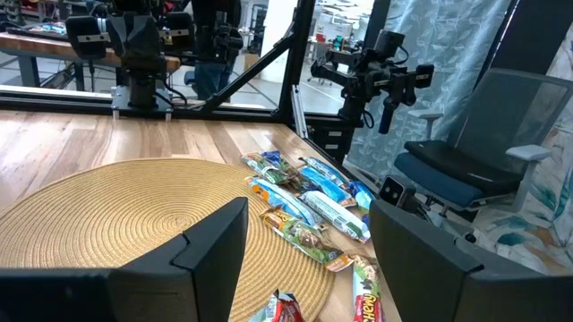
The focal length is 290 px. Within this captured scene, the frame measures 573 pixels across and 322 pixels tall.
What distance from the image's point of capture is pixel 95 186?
0.370m

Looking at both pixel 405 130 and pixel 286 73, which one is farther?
pixel 405 130

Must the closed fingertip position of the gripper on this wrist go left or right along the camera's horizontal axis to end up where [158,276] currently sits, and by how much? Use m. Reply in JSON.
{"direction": "left", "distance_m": 0.032}

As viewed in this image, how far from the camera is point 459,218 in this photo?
2.001 metres

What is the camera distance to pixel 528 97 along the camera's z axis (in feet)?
5.613

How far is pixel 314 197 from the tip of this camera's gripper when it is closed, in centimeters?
32.5

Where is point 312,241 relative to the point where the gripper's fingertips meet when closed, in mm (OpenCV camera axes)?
(18, 74, 234)

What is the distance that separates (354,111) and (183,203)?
27.20 inches

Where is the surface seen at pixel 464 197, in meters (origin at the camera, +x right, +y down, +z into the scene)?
(0.932, 0.179, 1.529)

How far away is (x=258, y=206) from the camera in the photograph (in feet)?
1.339

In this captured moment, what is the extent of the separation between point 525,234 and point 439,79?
1.330 metres

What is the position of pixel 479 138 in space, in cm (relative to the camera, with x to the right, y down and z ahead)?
(127.0, -16.9, 191.5)

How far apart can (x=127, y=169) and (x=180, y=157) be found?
0.086 metres

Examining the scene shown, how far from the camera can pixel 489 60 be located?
2.090m

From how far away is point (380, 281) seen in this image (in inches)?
12.78

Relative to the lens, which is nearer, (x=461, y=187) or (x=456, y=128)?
(x=461, y=187)

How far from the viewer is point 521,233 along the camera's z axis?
1902mm

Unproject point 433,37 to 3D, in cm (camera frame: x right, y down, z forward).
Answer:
(123.0, -107.5, 244.0)

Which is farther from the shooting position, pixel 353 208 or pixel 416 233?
pixel 353 208

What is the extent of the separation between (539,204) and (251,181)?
219.1 centimetres

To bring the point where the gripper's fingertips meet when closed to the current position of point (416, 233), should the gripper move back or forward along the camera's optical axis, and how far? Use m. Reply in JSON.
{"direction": "back", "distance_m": 0.034}

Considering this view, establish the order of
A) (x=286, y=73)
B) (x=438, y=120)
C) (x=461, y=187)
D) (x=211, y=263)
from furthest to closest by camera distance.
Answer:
(x=438, y=120) → (x=461, y=187) → (x=286, y=73) → (x=211, y=263)

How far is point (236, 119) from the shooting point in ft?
2.527

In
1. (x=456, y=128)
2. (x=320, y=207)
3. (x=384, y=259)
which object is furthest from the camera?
(x=456, y=128)

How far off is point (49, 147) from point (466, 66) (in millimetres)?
2565

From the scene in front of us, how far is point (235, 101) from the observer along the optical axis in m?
0.878

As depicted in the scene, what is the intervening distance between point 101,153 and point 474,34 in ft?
8.479
